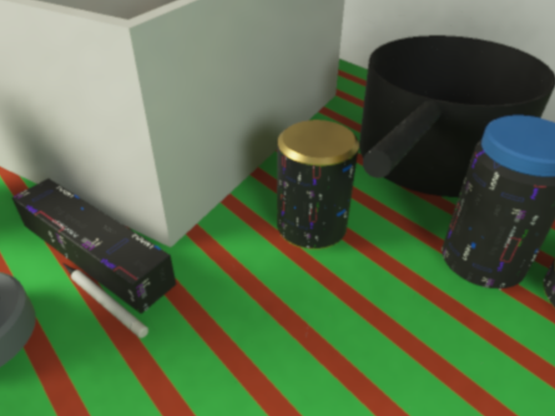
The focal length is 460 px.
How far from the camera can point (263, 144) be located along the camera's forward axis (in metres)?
0.57

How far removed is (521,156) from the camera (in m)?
0.34

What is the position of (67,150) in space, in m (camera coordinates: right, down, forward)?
(-0.217, -0.059, 0.465)

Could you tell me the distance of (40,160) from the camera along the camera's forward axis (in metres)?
0.51

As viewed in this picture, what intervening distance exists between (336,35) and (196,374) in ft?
1.65

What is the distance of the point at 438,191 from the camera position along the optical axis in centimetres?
53.2

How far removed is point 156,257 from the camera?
15.64 inches

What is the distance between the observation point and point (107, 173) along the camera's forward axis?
44.9cm

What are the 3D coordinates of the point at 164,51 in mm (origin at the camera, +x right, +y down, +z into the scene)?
(-91, -125, 365)

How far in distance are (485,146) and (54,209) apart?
39.7 cm

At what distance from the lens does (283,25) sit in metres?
0.52

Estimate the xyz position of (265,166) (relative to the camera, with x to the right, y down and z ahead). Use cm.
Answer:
(-1.6, -5.2, 57.9)

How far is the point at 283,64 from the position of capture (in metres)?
0.55

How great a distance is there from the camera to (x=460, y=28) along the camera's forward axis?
0.82 metres
